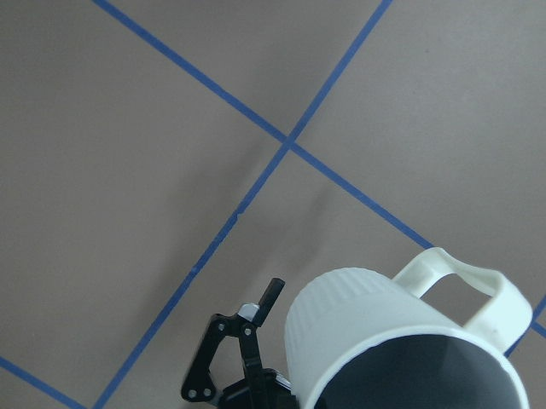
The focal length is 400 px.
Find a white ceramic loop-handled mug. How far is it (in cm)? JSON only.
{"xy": [368, 345], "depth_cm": 15.9}
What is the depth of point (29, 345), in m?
0.452
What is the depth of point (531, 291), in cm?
51.3
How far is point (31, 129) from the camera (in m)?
0.436
